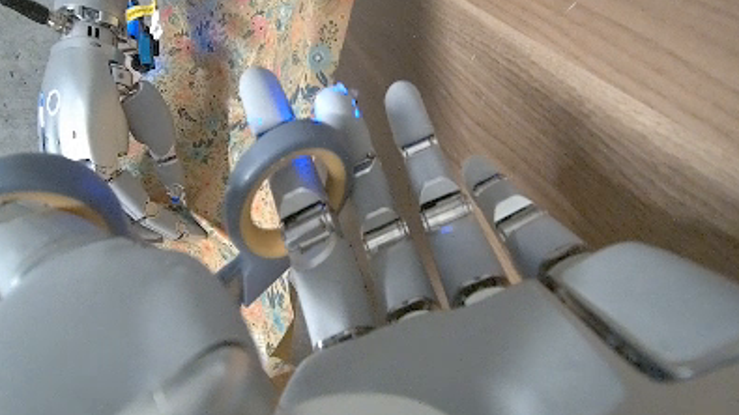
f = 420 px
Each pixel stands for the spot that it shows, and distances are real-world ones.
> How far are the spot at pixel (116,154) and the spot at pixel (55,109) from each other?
5.9 cm
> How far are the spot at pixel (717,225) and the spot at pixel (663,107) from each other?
4.5 cm
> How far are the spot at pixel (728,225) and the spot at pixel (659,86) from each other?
5.4 cm
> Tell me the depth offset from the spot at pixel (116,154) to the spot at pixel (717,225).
-18.8 cm
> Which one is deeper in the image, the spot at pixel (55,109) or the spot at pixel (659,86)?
the spot at pixel (55,109)
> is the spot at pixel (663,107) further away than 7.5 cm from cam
yes
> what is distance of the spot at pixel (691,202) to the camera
15.8 cm
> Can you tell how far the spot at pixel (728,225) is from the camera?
14.7 cm
